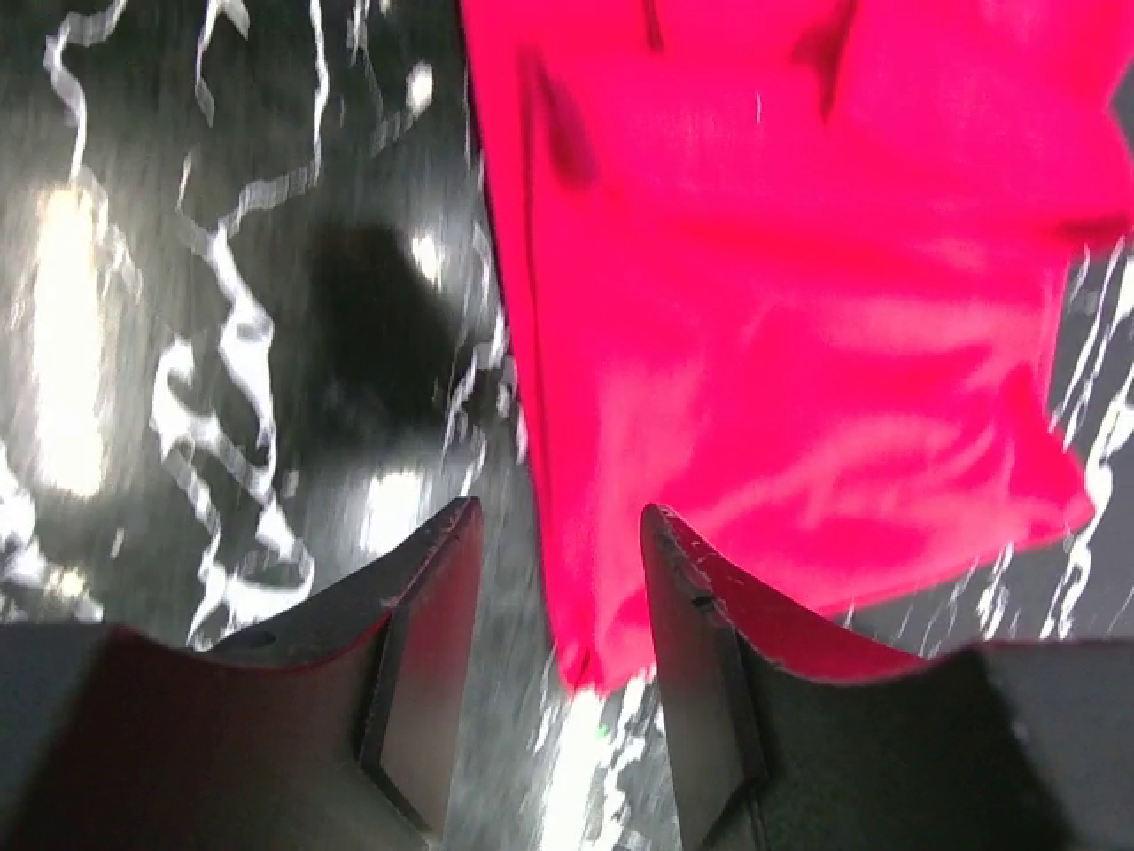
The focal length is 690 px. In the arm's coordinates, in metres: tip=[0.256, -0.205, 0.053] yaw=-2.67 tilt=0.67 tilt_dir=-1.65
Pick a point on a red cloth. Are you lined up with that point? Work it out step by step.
Red cloth: at (792, 226)
Spot straight below the gripper: (502, 458)
Gap right in the picture ≈ 0.072 m
Gap up in the picture ≈ 0.061 m
Picture right, in the arm's axes = (cos(yaw), sin(yaw)) = (cos(-2.67), sin(-2.67)) = (-0.891, -0.454)
Picture up, in the arm's axes = (-sin(yaw), cos(yaw)) = (0.454, -0.891)
Move = gap right × picture right + gap up × picture up = 0.072 × (-0.891, -0.454) + 0.061 × (0.454, -0.891) = (-0.036, -0.087) m
New position = tip + move = (0.256, -0.205) + (-0.036, -0.087) = (0.220, -0.292) m
Length of the move = √((-0.036)² + (-0.087)²) = 0.094 m
Lined up (within 0.02 m)? 0.094 ≥ 0.02, so no
